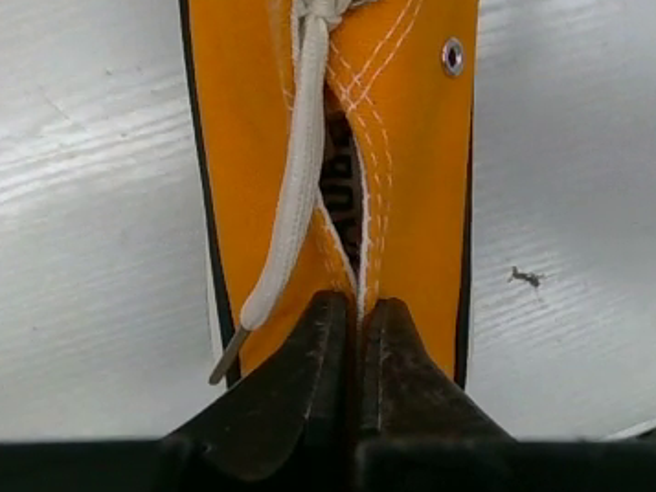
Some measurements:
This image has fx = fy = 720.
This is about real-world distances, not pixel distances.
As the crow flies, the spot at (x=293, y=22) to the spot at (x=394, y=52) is 2 cm.
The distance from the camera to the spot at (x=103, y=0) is 25 cm.
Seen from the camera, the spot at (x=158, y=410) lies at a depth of 26 cm.
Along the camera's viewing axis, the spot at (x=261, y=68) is 16 cm out.
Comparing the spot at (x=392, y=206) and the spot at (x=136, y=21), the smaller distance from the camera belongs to the spot at (x=392, y=206).
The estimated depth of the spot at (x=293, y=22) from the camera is 14 cm.
